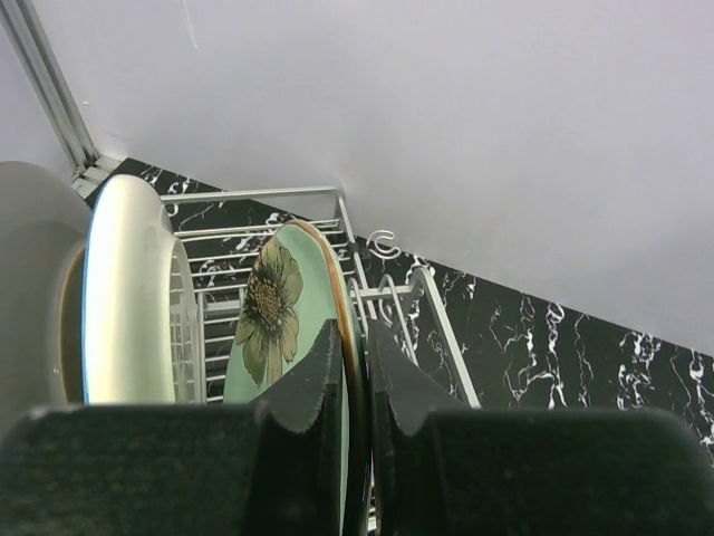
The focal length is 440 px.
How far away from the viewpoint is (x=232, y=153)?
63.2 cm

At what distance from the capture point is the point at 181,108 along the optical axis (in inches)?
23.37

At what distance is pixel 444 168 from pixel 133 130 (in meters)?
0.47

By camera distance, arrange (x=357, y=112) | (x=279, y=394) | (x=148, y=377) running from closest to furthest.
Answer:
(x=279, y=394)
(x=148, y=377)
(x=357, y=112)

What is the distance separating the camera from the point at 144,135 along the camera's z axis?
25.92 inches

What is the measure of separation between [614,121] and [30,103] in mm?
740

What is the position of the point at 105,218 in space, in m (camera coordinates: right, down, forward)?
(-0.107, -0.023, 0.180)

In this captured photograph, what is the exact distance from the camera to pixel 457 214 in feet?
1.95

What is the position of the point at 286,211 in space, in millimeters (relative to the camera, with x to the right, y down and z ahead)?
(-119, -97, 691)

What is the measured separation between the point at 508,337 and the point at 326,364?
0.57m

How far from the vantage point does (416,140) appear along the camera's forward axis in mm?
524

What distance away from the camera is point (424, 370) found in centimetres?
57.3

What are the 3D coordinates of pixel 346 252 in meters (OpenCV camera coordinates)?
(-0.022, -0.029, 0.633)

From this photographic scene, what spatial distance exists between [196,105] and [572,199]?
497mm

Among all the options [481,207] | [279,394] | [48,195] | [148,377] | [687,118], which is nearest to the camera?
[279,394]

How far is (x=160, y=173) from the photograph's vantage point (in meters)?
0.70

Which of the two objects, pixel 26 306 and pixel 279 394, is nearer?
pixel 279 394

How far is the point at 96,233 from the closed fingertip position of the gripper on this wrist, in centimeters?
11.1

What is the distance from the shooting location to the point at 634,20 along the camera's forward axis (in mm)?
369

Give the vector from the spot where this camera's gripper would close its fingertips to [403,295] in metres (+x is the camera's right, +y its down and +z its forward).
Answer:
(0.039, 0.001, 0.242)

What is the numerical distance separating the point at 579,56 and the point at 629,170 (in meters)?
0.15

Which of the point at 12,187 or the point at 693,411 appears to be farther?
the point at 693,411

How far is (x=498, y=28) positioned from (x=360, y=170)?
9.44 inches

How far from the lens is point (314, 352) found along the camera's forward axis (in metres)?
0.11

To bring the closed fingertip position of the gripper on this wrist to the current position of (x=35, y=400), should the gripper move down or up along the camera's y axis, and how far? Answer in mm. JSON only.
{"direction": "down", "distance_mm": 31}

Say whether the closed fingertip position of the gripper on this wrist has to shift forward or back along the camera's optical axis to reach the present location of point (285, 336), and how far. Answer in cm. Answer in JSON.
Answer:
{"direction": "forward", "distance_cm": 6.2}

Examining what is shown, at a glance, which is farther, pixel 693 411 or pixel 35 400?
pixel 693 411
